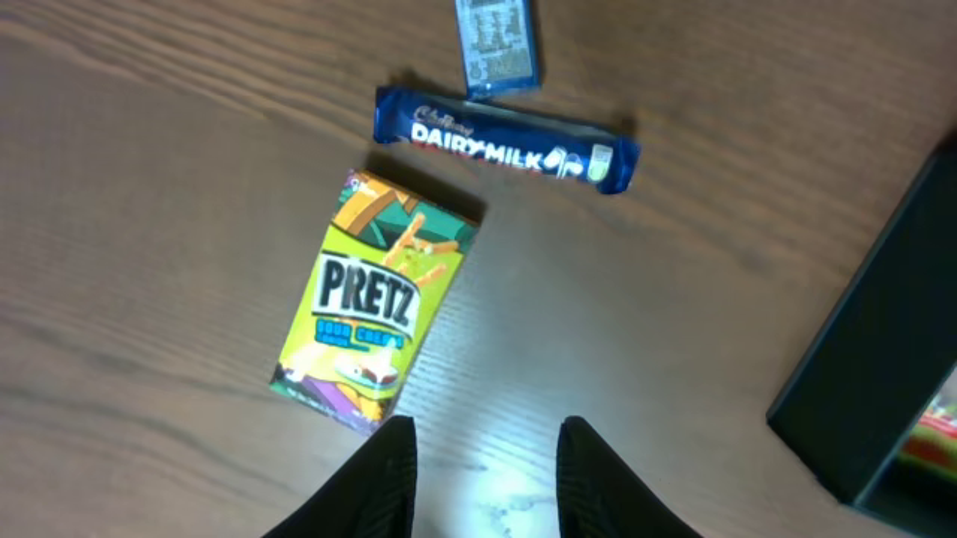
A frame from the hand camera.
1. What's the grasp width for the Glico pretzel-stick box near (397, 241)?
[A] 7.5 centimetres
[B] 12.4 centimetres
A
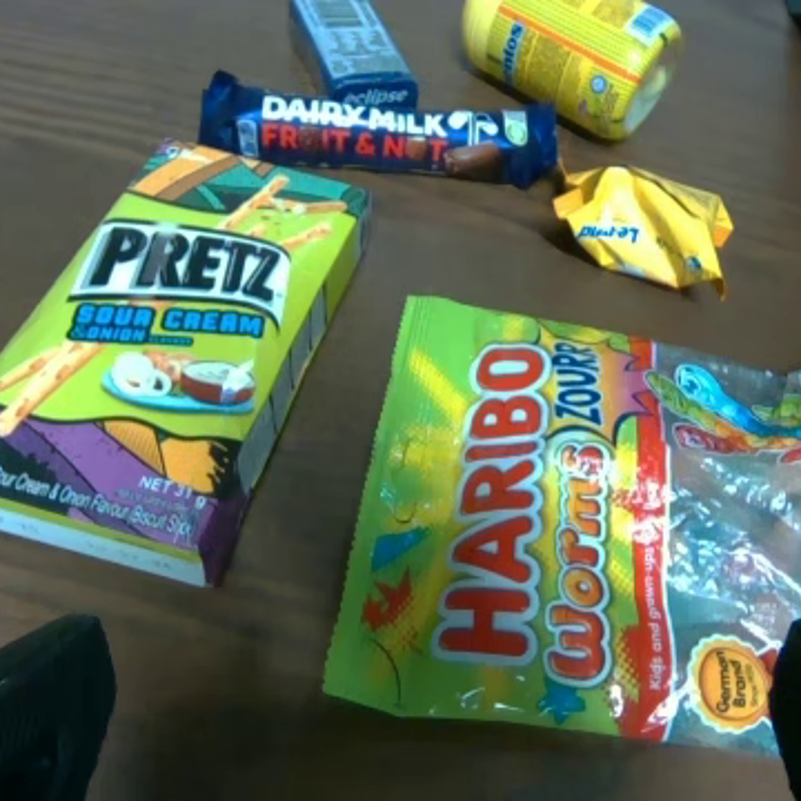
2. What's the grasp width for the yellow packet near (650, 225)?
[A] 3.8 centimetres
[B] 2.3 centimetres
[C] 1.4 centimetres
A
